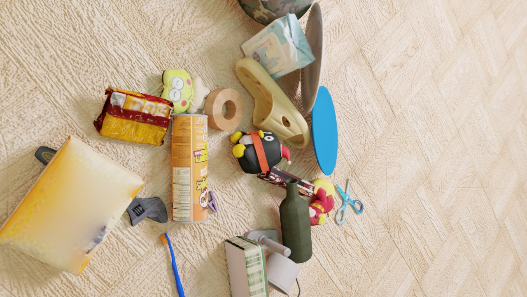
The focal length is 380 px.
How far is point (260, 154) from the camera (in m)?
0.799
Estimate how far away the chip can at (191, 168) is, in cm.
77.6
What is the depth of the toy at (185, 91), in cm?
78.8
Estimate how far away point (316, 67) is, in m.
0.853
